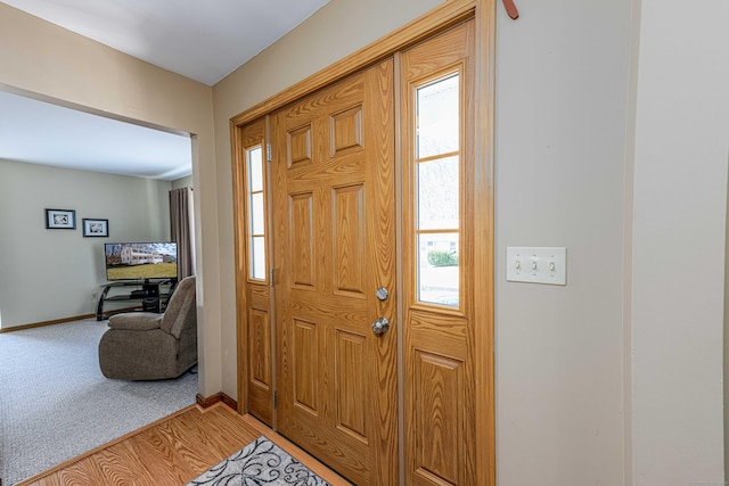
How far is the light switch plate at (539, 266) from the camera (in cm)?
93.4
